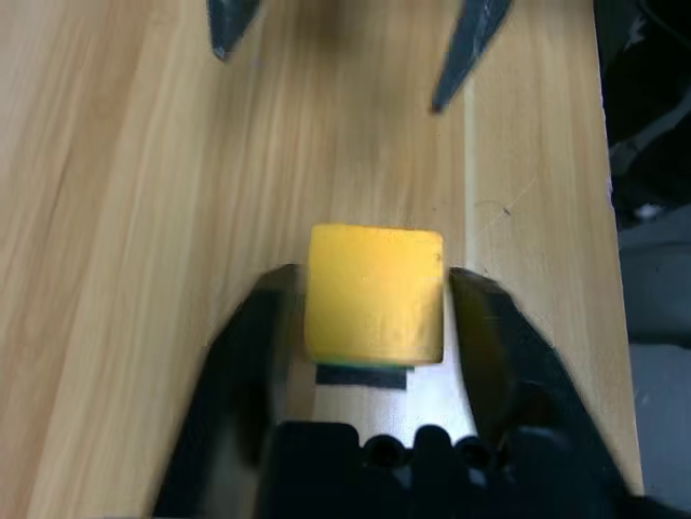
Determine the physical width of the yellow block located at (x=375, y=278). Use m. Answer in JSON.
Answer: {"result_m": 0.037}
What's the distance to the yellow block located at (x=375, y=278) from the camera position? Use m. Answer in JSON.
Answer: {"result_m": 0.117}
